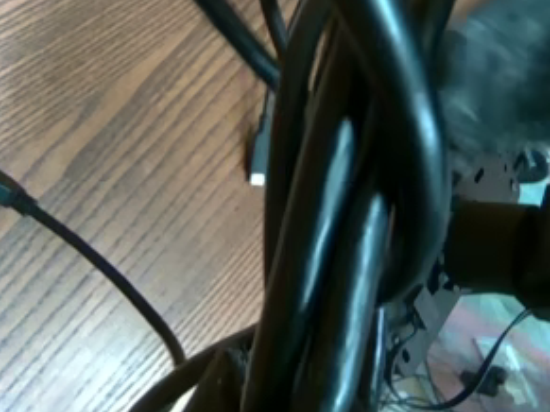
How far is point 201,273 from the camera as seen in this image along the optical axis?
33.9 cm

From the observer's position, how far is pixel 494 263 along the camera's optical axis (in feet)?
1.293

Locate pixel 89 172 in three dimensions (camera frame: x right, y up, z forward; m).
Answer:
(-0.088, 0.016, 0.293)

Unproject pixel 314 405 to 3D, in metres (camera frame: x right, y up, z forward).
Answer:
(0.004, -0.020, 0.062)

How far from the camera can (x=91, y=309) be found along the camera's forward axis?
11.76 inches

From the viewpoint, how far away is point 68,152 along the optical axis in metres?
0.286

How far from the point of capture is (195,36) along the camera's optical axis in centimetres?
32.8

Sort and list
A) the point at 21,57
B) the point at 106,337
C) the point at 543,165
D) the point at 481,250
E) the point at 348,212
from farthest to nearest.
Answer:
the point at 543,165, the point at 481,250, the point at 106,337, the point at 21,57, the point at 348,212

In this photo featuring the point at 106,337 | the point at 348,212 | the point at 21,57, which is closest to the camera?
the point at 348,212

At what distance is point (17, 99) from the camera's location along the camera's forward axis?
26.9 cm

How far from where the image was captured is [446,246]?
42.2cm

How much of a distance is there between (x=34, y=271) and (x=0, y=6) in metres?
0.117

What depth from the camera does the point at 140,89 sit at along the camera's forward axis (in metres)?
0.309

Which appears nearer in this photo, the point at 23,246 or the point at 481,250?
the point at 23,246

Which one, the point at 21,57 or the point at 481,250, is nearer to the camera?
the point at 21,57

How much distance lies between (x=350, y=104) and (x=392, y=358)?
14.61 inches

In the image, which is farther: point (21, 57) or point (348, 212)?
point (21, 57)

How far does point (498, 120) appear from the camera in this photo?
8.8 cm

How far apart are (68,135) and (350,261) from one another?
0.252 metres

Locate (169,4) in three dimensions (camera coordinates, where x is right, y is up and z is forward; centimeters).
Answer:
(-5.6, 10.6, 31.6)

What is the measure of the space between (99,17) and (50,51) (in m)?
0.031

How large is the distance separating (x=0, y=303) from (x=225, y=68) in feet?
0.546

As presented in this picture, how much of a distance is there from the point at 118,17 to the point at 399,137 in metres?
0.269
